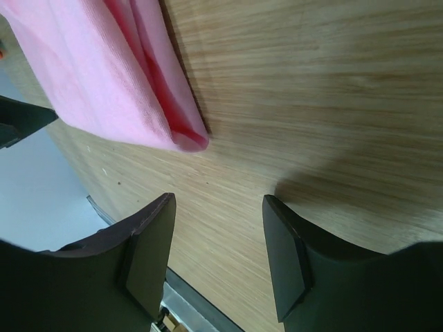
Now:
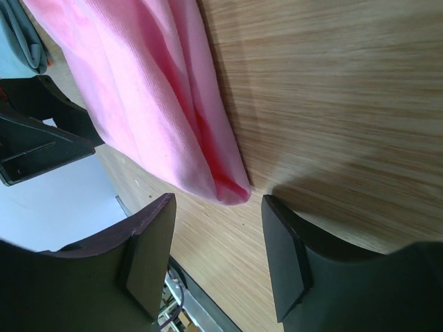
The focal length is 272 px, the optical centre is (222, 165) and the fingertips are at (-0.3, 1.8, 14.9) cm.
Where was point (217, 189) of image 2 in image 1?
[172, 133]
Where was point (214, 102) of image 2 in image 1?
[163, 40]
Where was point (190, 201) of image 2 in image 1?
[157, 174]
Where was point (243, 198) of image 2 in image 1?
[201, 146]
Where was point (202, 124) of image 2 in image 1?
[152, 66]
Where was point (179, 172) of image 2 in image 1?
[133, 117]
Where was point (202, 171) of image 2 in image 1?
[154, 112]
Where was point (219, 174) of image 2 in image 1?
[175, 122]
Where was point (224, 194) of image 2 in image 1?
[180, 138]
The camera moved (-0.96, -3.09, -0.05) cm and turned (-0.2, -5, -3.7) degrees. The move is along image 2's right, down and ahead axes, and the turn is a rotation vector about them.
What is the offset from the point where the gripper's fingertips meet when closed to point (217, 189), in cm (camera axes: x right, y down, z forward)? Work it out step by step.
Match in image 1: (172, 133)
Lens distortion: small
Corrected for the turn = (172, 133) rotated by (0.2, 5, 3.7) degrees = (198, 130)
Parallax in y = 130 − 189 = -59 px
Pixels from centre = 130 − 165 = -35 px
Depth = (focal length × move down − pixels from centre × move ahead) / parallax = (272 × (-3.09) − (-35) × (-0.05)) / (-59) = (-840.48 − 1.75) / (-59) = -842.23 / (-59) = 14.3 cm
Right of the camera = (x − centre x) × depth / focal length = (217 − 222) × 14.3 / 272 = -0.3 cm
Down from the camera = (y − centre y) × depth / focal length = (189 − 165) × 14.3 / 272 = 1.3 cm
Offset = (right, down, depth) − fingertips = (-0.3, 1.3, 14.3) − (-0.3, 1.8, 14.9) = (0.0, -0.5, -0.6) cm
Would closing now pinch that exact spot? yes
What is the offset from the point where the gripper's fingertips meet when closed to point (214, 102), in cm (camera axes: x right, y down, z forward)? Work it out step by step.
Match in image 1: (163, 40)
Lens distortion: small
Corrected for the turn = (163, 40) rotated by (0.2, 5, 3.7) degrees = (195, 38)
Parallax in y = 38 − 102 = -64 px
Pixels from centre = 38 − 165 = -127 px
Depth = (focal length × move down − pixels from centre × move ahead) / parallax = (272 × (-3.09) − (-127) × (-0.05)) / (-64) = (-840.48 − 6.35) / (-64) = -846.83 / (-64) = 13.2 cm
Right of the camera = (x − centre x) × depth / focal length = (214 − 222) × 13.2 / 272 = -0.4 cm
Down from the camera = (y − centre y) × depth / focal length = (102 − 165) × 13.2 / 272 = -3.1 cm
Offset = (right, down, depth) − fingertips = (-0.4, -3.1, 13.2) − (-0.3, 1.8, 14.9) = (-0.1, -4.9, -1.7) cm
Would closing now pinch that exact spot? no
